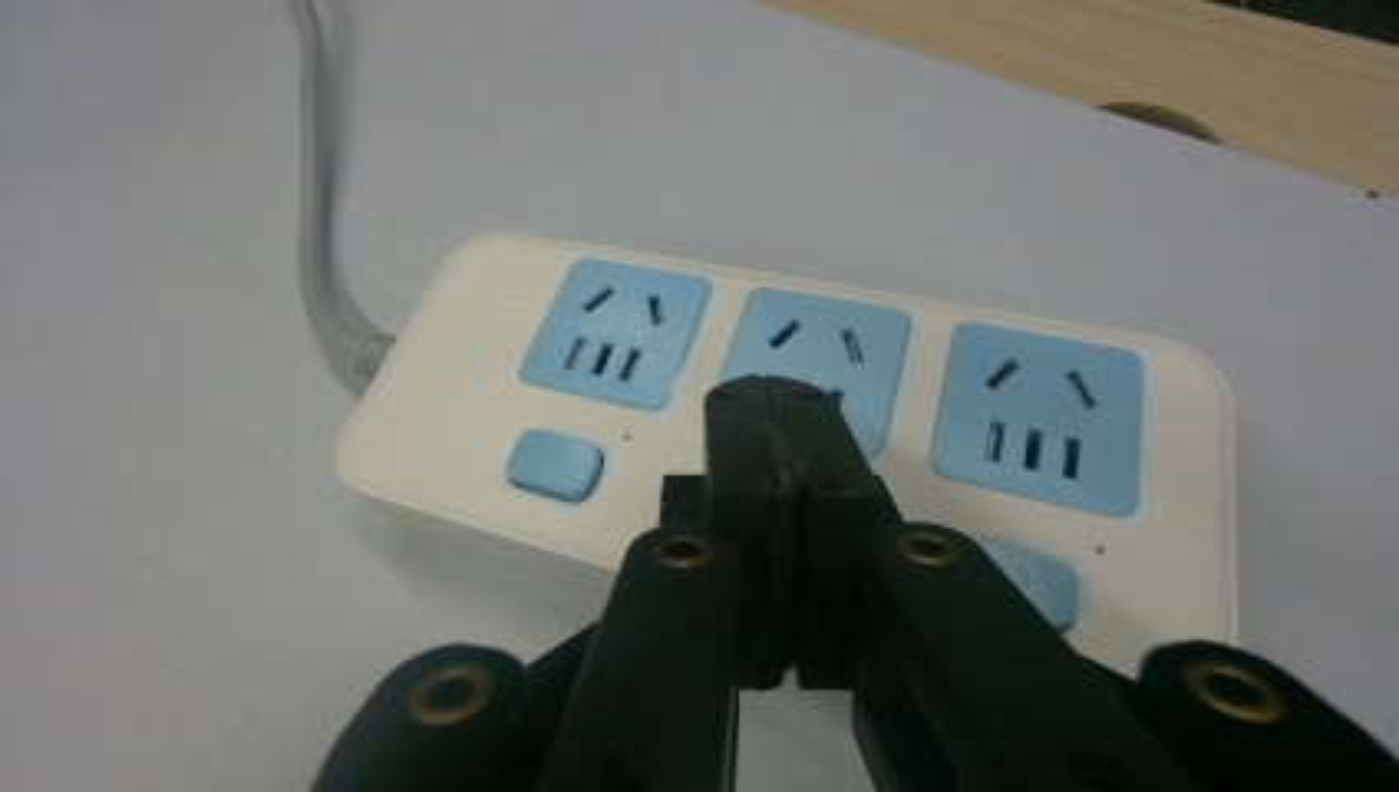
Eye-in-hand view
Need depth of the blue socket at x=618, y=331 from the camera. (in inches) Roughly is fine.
6 in from the camera.

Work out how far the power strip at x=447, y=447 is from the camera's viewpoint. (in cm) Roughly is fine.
I'd say 14 cm.

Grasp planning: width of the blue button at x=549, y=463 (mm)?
Something like 12 mm.

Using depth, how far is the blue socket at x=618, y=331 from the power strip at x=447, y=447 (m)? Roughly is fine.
Best guess: 0.04 m.

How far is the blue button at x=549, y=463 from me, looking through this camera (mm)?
137 mm, roughly.

